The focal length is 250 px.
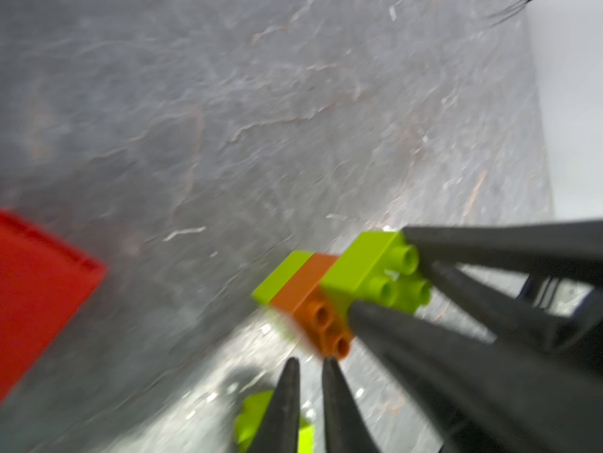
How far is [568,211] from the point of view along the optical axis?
41.6 cm

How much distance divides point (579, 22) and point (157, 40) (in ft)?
1.876

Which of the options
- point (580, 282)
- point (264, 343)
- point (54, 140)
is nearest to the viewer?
point (580, 282)

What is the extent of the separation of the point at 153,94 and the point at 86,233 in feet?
0.182

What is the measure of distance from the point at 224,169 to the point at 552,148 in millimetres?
552

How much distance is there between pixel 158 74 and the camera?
0.343ft

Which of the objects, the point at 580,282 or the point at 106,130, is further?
the point at 106,130

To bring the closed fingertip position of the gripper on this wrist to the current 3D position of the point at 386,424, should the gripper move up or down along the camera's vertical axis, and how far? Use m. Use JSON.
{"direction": "down", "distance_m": 0.081}

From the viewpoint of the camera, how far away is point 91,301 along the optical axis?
9.2 cm

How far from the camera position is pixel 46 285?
2.48 inches

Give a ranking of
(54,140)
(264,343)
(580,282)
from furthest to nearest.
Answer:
(264,343) → (54,140) → (580,282)

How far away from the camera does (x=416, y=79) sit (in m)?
0.204

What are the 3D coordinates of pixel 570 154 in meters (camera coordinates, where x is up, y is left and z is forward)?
(0.111, -0.443, 0.402)

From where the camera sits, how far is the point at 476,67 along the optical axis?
264 millimetres

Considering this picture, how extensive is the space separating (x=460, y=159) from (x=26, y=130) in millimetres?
292

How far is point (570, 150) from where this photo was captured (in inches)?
15.79

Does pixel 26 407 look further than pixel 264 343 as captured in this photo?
No

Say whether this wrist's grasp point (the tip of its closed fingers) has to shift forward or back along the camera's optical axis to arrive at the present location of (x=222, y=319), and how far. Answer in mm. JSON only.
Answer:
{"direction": "forward", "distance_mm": 22}

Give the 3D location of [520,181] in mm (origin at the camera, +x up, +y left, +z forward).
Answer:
(58, -300, 336)

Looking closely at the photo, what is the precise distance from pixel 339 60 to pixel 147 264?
0.150m

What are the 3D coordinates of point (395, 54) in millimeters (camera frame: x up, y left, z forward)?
(120, -71, 189)

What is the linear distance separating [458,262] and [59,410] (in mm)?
144

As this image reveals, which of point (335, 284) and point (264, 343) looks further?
point (264, 343)

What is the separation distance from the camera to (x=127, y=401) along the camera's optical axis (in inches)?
3.83

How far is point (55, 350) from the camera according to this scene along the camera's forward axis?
8.7 centimetres

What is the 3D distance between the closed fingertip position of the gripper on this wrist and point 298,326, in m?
0.016

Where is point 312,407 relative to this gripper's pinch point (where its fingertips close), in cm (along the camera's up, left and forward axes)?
(-4.5, -0.3, 4.8)
